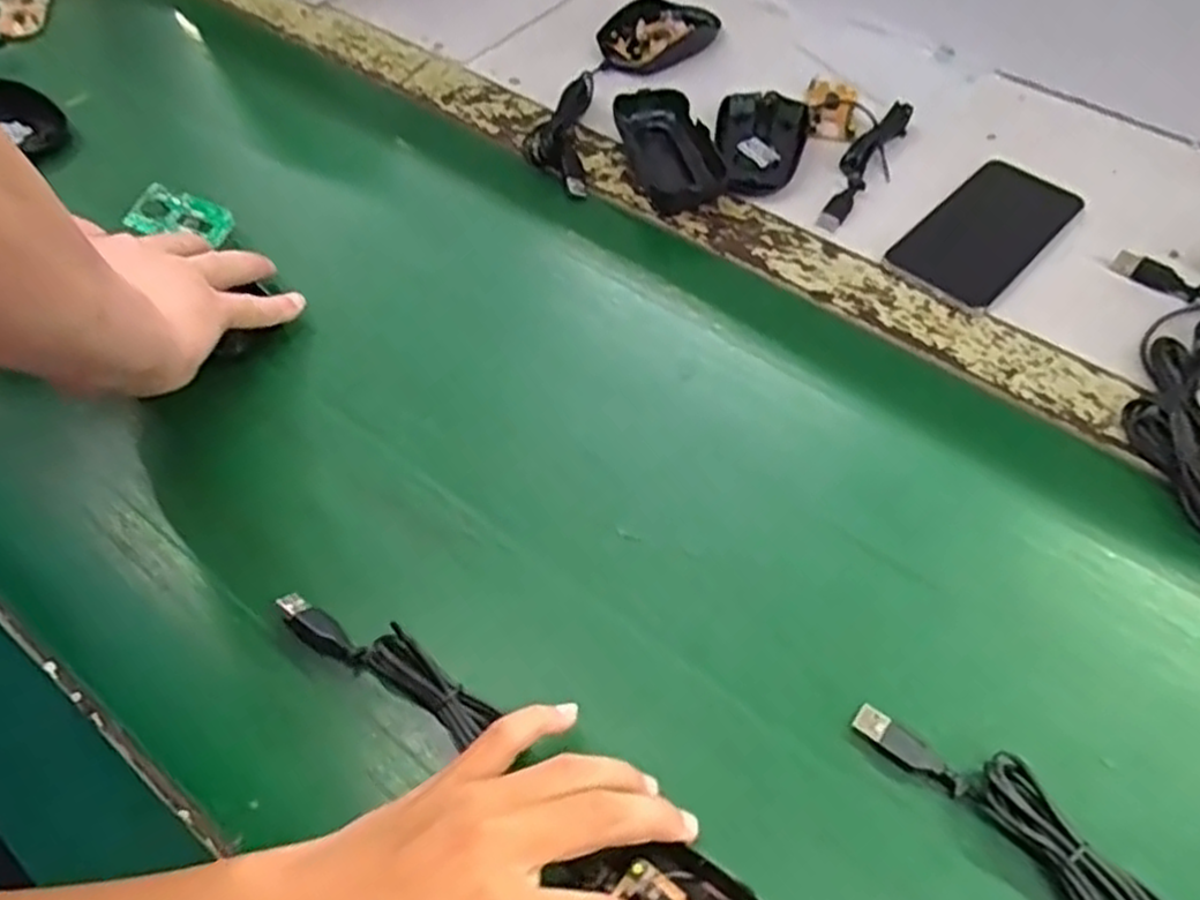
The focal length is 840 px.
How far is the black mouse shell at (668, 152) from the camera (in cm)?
56.3
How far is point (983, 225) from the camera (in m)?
0.53
